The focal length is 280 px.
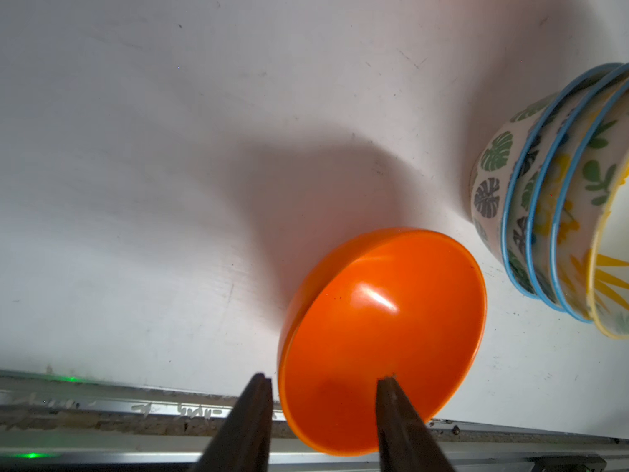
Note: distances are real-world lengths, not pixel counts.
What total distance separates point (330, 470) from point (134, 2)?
0.291 meters

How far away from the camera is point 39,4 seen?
0.335 ft

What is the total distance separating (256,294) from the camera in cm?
16.1

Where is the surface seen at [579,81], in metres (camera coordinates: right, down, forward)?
(0.121, -0.066, 0.121)

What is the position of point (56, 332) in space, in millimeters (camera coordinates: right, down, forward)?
(-117, 41, 135)

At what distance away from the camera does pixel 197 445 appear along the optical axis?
179 mm

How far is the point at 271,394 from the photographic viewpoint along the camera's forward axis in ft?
0.322

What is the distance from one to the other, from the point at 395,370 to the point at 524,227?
10.1 cm

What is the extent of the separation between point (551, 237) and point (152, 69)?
17.8 cm

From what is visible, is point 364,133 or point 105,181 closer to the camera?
point 105,181

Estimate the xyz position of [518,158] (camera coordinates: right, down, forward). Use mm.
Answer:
(96, -34, 127)

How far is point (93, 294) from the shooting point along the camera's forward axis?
0.135m

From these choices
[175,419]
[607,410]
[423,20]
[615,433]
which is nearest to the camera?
[423,20]

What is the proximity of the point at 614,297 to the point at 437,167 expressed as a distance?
114 mm

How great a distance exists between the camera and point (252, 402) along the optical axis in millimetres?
81

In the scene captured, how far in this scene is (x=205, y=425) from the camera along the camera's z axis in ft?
0.613

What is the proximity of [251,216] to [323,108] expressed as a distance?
0.211 ft

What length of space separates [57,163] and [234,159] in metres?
0.068

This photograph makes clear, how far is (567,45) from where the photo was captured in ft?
0.601

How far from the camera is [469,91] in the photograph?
168 mm

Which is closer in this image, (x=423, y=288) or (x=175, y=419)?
(x=423, y=288)

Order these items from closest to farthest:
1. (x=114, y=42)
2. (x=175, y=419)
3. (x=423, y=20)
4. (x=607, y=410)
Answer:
(x=114, y=42)
(x=423, y=20)
(x=175, y=419)
(x=607, y=410)

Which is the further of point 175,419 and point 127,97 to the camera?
point 175,419
